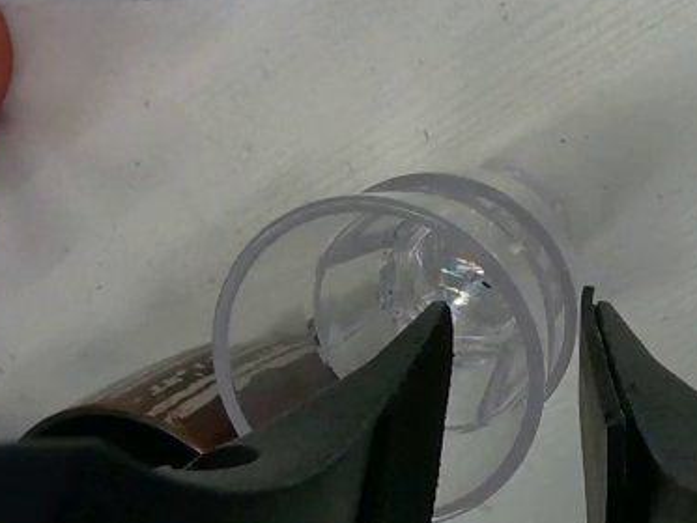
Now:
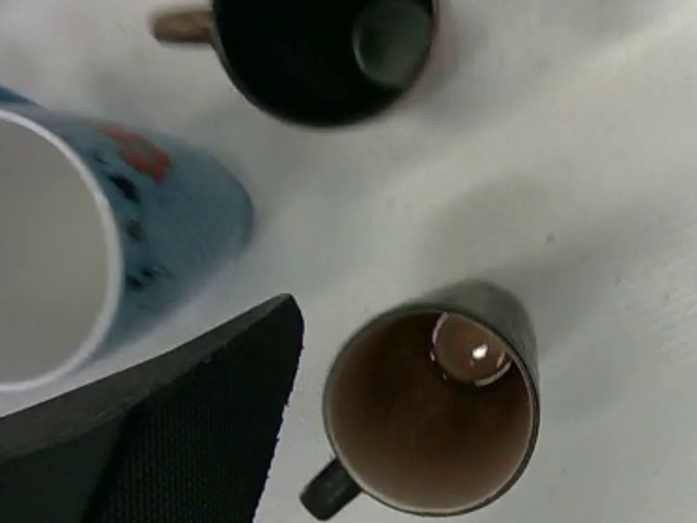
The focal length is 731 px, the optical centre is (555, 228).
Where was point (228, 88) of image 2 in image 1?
hidden
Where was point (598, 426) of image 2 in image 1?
out of view
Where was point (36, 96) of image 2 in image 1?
out of view
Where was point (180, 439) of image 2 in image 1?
on the gripper
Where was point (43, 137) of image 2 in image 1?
out of view
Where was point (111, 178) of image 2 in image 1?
out of view
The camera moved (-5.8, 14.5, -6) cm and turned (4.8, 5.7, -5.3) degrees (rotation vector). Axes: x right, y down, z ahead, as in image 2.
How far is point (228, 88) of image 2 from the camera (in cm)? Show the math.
Match in image 1: hidden, so can't triangulate
Estimated depth ≈ 30.9 cm
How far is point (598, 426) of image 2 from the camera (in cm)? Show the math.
Match in image 1: out of view, so can't triangulate
Estimated depth ≈ 31.2 cm
